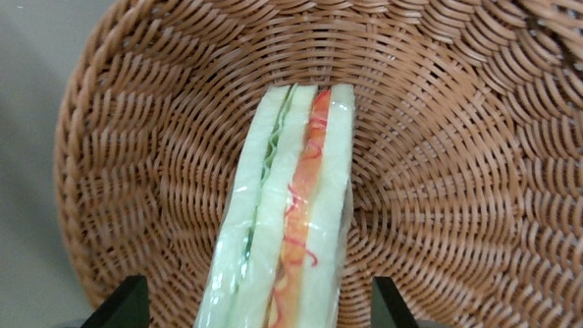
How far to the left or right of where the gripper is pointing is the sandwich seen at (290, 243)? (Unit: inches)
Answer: right 0.5
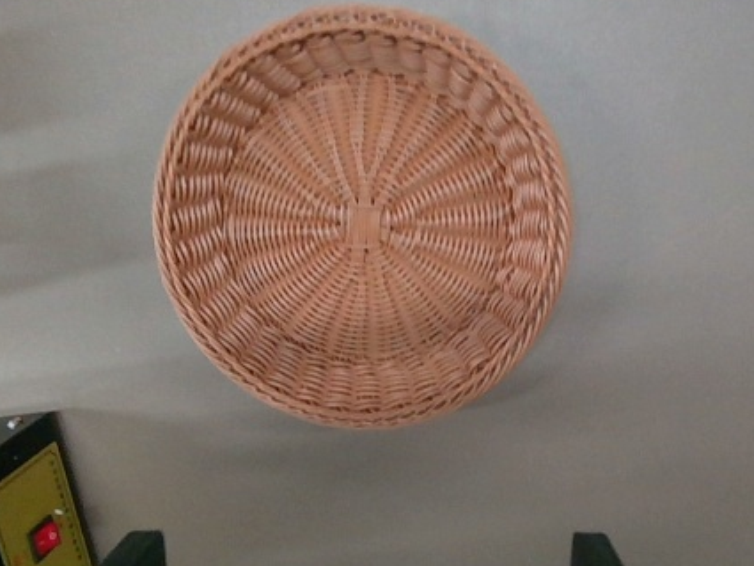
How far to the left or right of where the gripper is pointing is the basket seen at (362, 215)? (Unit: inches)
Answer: left 1.3
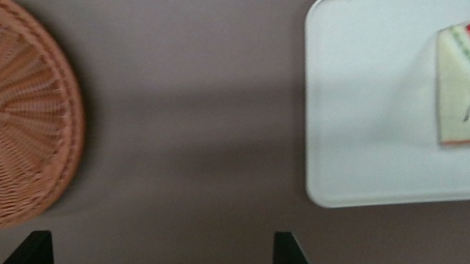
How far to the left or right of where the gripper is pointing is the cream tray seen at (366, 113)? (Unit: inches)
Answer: right 8.8
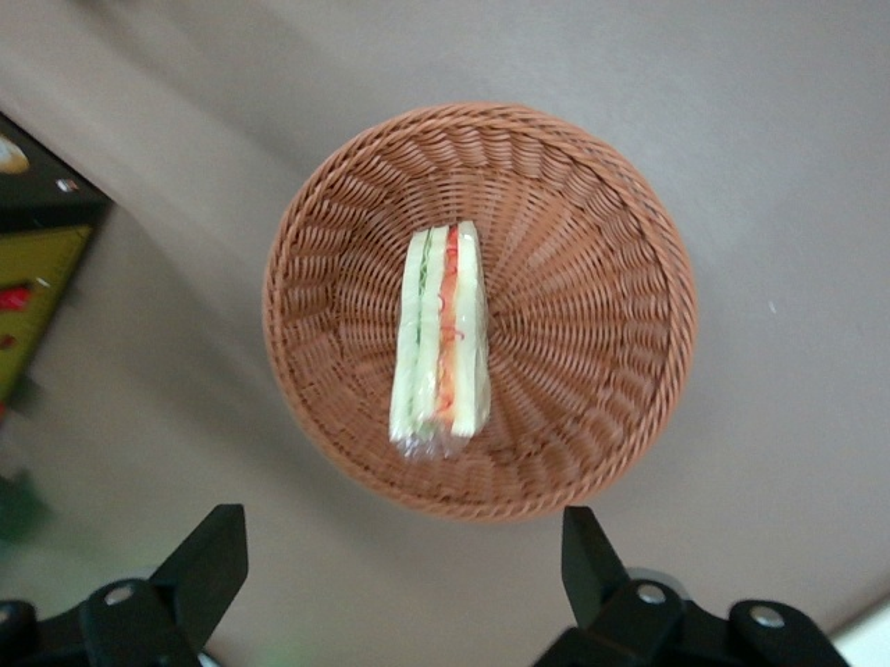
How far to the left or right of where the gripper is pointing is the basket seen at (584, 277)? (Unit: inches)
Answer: right 4.3
